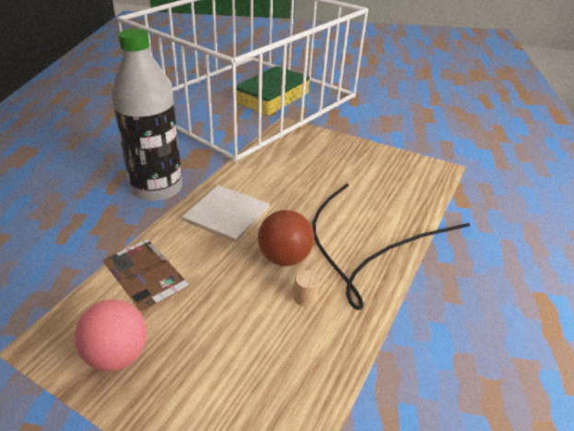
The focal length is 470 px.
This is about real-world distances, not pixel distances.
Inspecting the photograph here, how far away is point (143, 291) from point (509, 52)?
2.924 feet

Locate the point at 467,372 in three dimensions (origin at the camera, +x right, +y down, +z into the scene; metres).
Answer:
(0.147, 0.129, 0.402)

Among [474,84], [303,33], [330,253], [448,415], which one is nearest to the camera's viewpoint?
[448,415]

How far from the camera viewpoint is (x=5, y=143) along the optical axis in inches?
25.54

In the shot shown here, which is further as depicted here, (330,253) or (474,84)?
(474,84)

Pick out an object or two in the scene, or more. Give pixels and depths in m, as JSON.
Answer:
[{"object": "ball", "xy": [110, 335], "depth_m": 0.347}, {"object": "bottle", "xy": [146, 121], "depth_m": 0.495}, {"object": "card", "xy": [145, 274], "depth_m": 0.464}]

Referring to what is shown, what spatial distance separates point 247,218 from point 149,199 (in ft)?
0.412

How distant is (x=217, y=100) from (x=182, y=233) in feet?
1.108

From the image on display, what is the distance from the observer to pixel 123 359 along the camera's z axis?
1.164 feet

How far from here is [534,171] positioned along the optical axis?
64.9 cm

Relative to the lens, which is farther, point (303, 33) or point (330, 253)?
point (303, 33)

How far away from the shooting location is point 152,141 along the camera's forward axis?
0.512m

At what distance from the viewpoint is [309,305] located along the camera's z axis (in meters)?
0.444

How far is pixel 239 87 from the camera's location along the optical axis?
75.0cm

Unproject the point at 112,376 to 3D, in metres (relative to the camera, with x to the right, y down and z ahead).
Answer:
(-0.143, 0.132, 0.375)

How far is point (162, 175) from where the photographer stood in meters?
0.543

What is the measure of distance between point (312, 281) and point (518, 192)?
12.80 inches

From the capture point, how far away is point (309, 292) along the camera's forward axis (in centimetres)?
43.2
